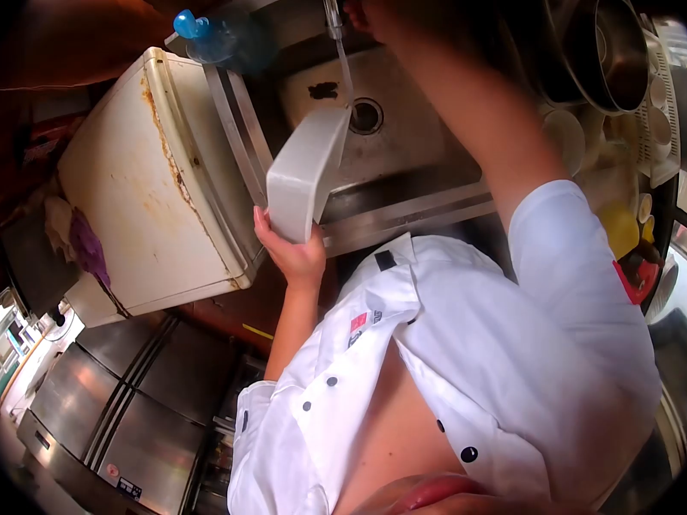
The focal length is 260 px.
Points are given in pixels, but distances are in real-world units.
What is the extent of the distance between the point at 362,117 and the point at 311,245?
0.511m

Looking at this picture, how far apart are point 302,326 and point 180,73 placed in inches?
24.47

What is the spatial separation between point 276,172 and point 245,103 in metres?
0.296

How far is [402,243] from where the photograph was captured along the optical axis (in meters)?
0.553

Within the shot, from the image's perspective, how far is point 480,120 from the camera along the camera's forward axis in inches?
9.35

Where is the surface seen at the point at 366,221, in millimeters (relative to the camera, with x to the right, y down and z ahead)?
(56, -85, 621)

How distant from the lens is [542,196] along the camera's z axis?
0.170 meters

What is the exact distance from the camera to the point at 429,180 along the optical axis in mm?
773

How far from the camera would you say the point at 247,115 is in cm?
49.4

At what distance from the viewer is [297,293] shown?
1.465ft

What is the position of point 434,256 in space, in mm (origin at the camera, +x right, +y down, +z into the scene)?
(172, -2, 480)

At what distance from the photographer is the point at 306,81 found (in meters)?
0.649

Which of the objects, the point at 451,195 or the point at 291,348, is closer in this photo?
the point at 291,348

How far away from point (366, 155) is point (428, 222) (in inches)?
12.49

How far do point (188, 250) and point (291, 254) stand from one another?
0.913 ft

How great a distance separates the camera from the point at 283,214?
1.251 ft

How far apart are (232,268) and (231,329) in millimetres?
1675

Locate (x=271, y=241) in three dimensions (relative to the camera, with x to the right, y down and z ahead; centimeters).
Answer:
(-11.2, -2.5, 39.7)

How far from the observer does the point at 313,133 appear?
38.6 cm
